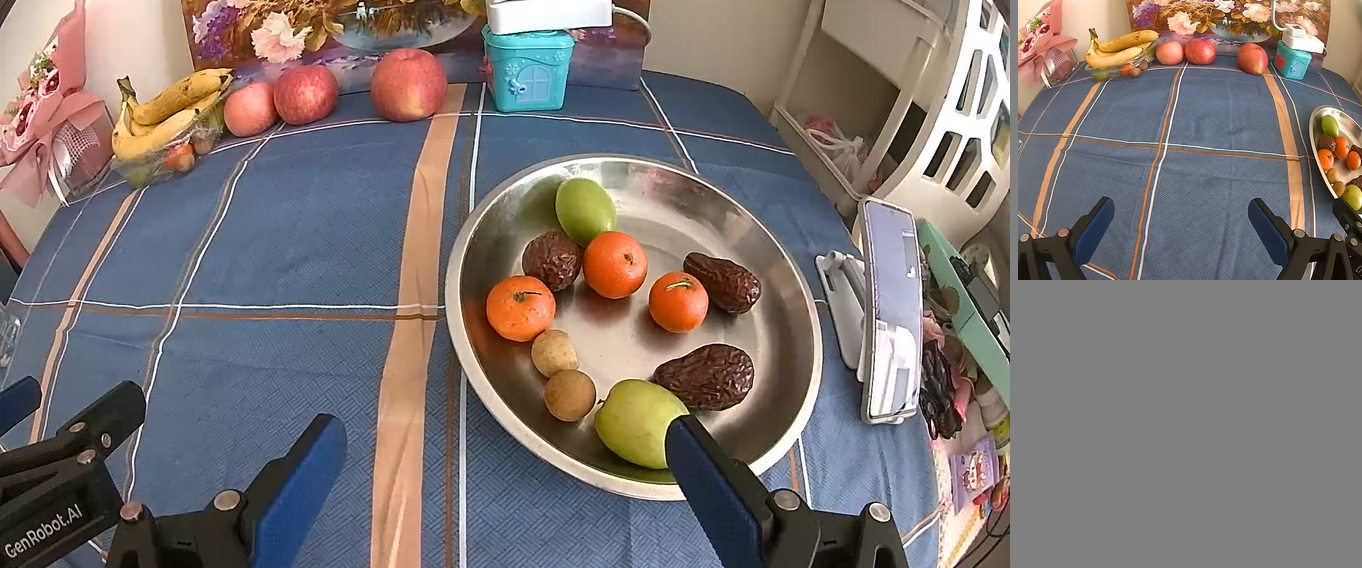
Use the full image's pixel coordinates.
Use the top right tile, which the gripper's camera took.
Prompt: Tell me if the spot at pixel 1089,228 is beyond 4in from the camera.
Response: no

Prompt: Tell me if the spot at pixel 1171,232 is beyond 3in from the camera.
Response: yes

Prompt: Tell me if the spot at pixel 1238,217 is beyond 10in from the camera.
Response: no

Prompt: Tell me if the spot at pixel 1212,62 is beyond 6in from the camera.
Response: yes

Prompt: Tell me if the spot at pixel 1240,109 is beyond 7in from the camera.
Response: yes

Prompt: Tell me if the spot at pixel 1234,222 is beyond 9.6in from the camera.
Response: no

